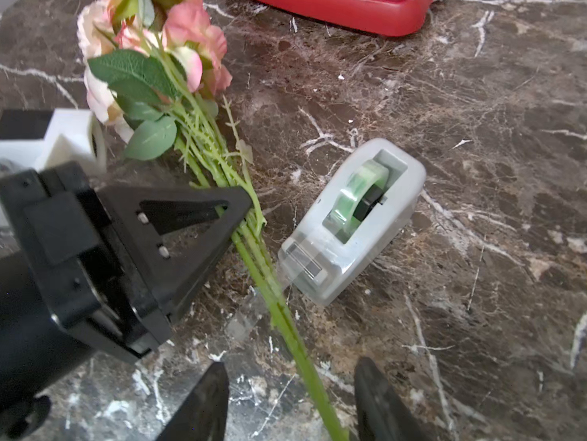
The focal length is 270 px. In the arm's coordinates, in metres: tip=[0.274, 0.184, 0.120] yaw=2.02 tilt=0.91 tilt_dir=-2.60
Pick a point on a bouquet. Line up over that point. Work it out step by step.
Bouquet: at (153, 47)
Going straight down, the gripper lands at: (306, 367)
Offset right in the image ≈ -0.101 m
Offset up in the image ≈ 0.187 m
Image right, in the arm's axes = (cos(yaw), sin(yaw)) = (cos(2.02), sin(2.02)) = (-0.434, 0.901)
Image up, in the arm's axes = (-sin(yaw), cos(yaw)) = (-0.901, -0.434)
Move = offset right × image right + offset up × image up = -0.101 × (-0.434, 0.901) + 0.187 × (-0.901, -0.434) = (-0.125, -0.172) m
Goal = tip + move = (0.274, 0.184) + (-0.125, -0.172) = (0.149, 0.012) m
Length of the move = √((-0.125)² + (-0.172)²) = 0.213 m
Lined up already (within 0.02 m)? 0.213 ≥ 0.02, so no
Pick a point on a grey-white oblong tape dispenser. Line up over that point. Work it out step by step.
Grey-white oblong tape dispenser: at (362, 208)
Going straight down, the gripper lands at: (306, 367)
Offset right in the image ≈ 0.040 m
Offset up in the image ≈ 0.090 m
Image right, in the arm's axes = (cos(yaw), sin(yaw)) = (cos(2.02), sin(2.02)) = (-0.434, 0.901)
Image up, in the arm's axes = (-sin(yaw), cos(yaw)) = (-0.901, -0.434)
Move = offset right × image right + offset up × image up = 0.040 × (-0.434, 0.901) + 0.090 × (-0.901, -0.434) = (-0.098, -0.003) m
Goal = tip + move = (0.274, 0.184) + (-0.098, -0.003) = (0.176, 0.181) m
Length of the move = √((-0.098)² + (-0.003)²) = 0.098 m
Lined up already (within 0.02 m)? 0.098 ≥ 0.02, so no
